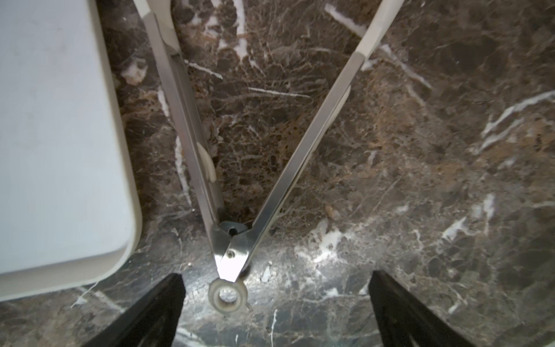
The distance between the lens and the surface at 343,233 is 133 millimetres.
The surface at 48,211 lies at roughly 120 millimetres from the camera.
The camera is separated from the surface at 114,92 by 109 millimetres.
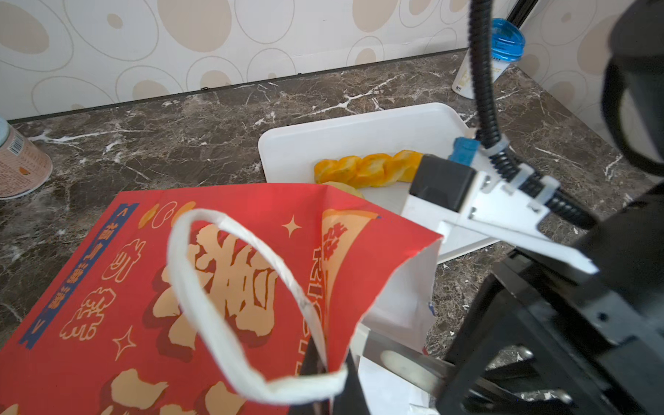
The distance between the lens and the surface at 112,151 is 353 millimetres.
The surface at 39,100 lies at roughly 376 millimetres from the camera.
The camera is separated from the surface at 129,402 by 122 millimetres.
